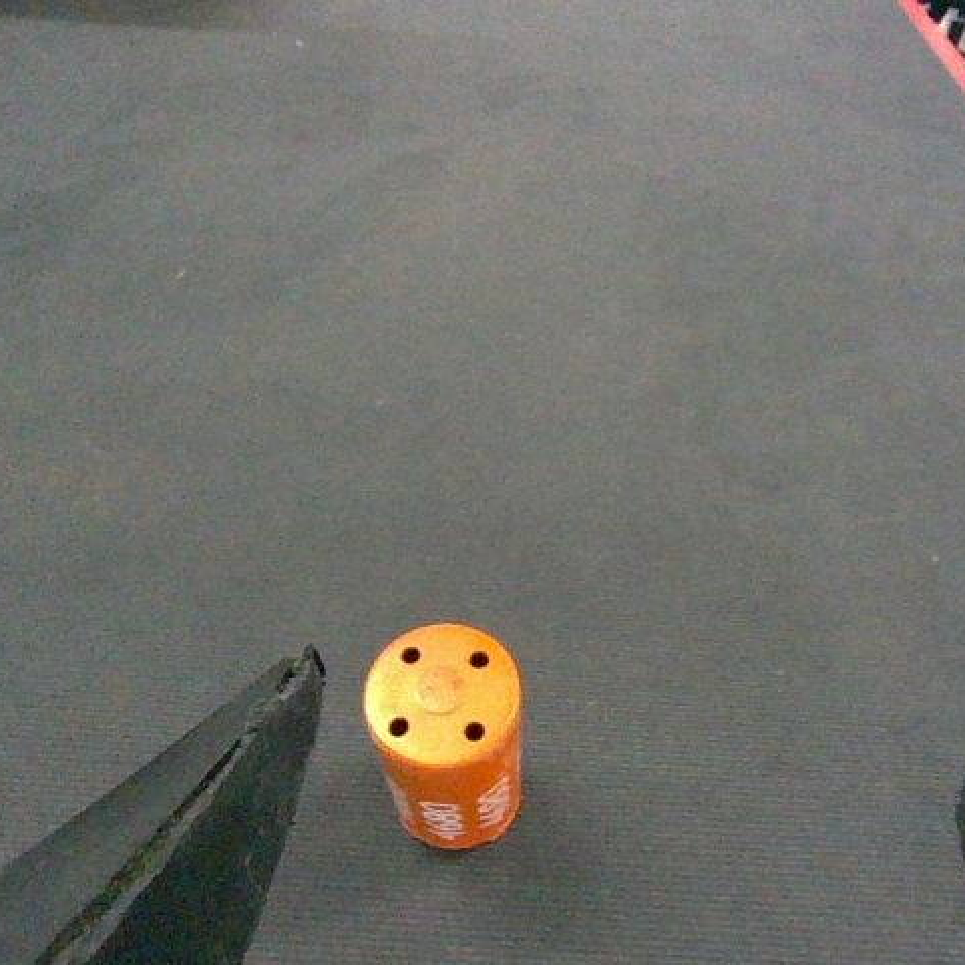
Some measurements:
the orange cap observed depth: 0.22 m
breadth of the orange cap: 0.04 m
